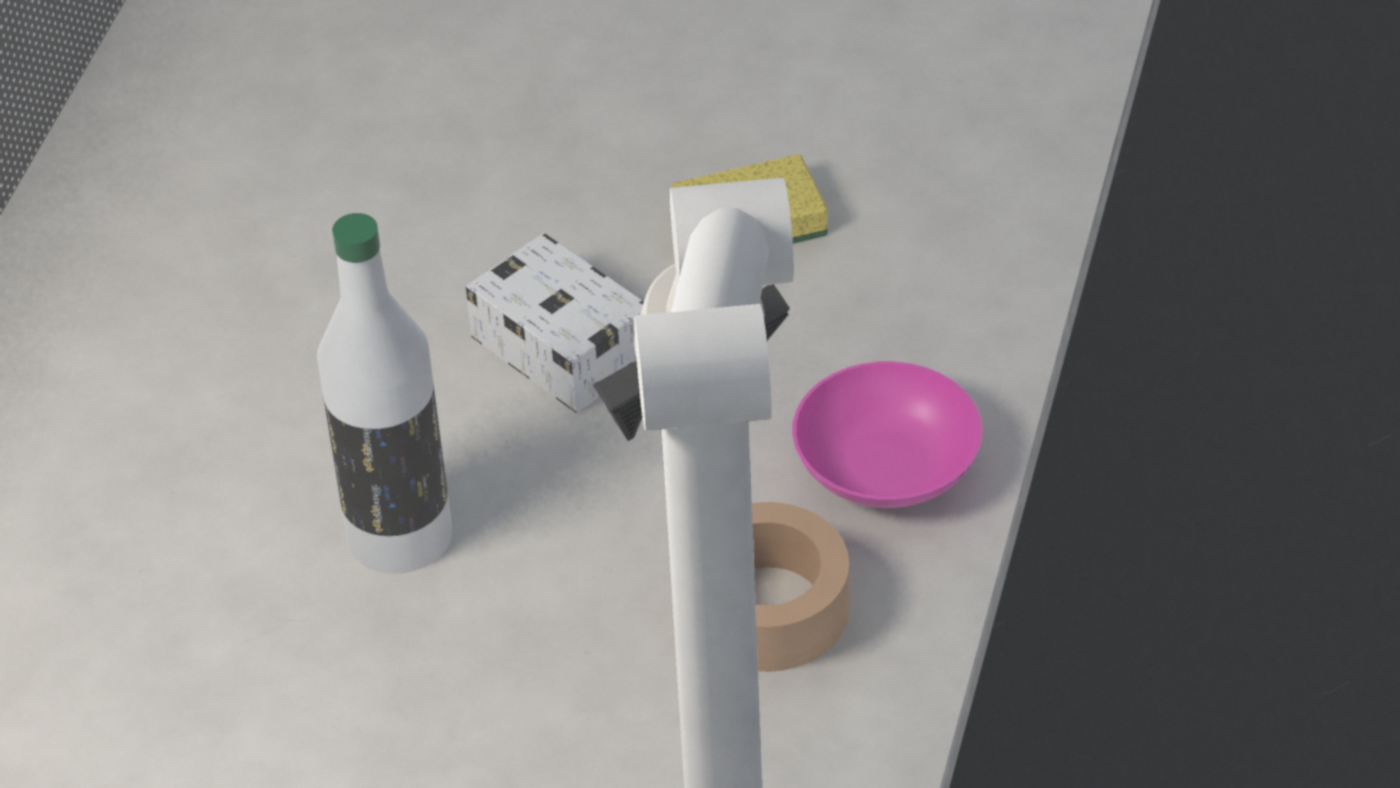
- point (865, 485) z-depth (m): 2.51
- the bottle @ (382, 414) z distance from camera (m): 2.36
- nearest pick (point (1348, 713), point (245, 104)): point (245, 104)
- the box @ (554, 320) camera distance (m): 2.57
